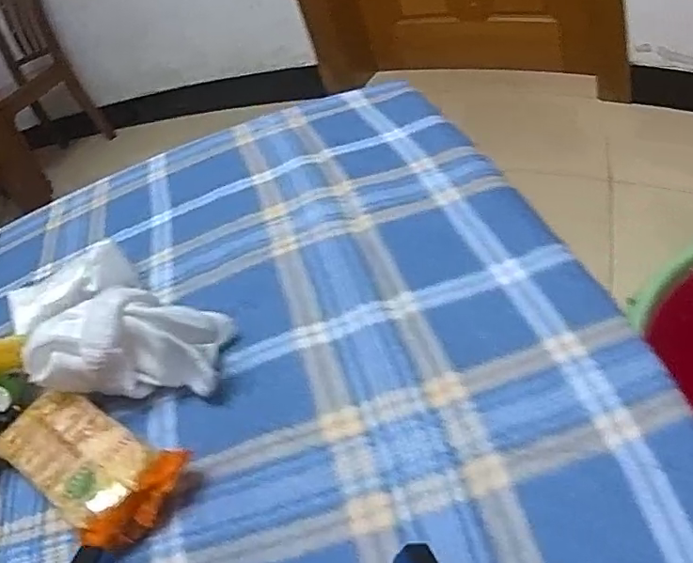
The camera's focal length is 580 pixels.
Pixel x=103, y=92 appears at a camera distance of 217.0 centimeters.
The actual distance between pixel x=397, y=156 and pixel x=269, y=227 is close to 8.9 centimeters.
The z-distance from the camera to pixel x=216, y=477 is 18.6 centimeters.
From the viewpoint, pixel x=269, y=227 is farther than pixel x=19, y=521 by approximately 11.2 centimeters.
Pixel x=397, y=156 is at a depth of 33.1 centimeters.
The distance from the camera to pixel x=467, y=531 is 15.2 centimeters.
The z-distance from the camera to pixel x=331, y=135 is 37.4 centimeters.
